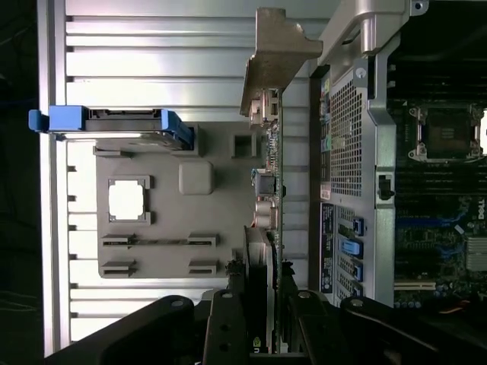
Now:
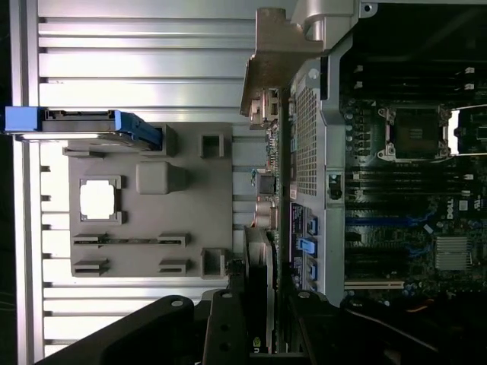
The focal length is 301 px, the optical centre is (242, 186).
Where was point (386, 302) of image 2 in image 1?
[416, 303]
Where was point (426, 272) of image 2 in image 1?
[457, 273]
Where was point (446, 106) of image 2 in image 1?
[478, 106]
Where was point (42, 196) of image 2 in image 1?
[68, 196]
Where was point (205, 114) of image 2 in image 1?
[234, 113]
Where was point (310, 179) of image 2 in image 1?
[350, 180]
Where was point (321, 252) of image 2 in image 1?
[368, 253]
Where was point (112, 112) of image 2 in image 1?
[158, 111]
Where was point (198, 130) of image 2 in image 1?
[229, 129]
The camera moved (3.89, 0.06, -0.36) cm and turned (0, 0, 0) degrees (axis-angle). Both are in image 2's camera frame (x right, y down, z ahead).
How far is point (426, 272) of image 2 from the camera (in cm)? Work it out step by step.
Match in image 1: (457, 273)
Lens distortion: small
Without the rotation = (457, 273) rotated by (0, 0, 0) degrees = (457, 273)
Parallax in x = 457 - 426 = 31 px
Pixels from centre = 457 - 242 = 215 px
Depth = (focal length × move right - pixels from centre × move ahead) / parallax = (301 × 3.89 - 215 × (-0.36)) / 31 = (1170.89 - (-77.4)) / 31 = 1248.29 / 31 = 40.3 cm
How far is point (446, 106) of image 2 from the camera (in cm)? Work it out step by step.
Match in image 1: (478, 106)
Lens distortion: small
Without the rotation = (478, 106) rotated by (0, 0, 0) degrees = (478, 106)
Parallax in x = 478 - 446 = 32 px
Pixels from centre = 478 - 242 = 236 px
Depth = (focal length × move right - pixels from centre × move ahead) / parallax = (301 × 3.89 - 236 × (-0.36)) / 32 = (1170.89 - (-84.96)) / 32 = 1255.85 / 32 = 39.2 cm
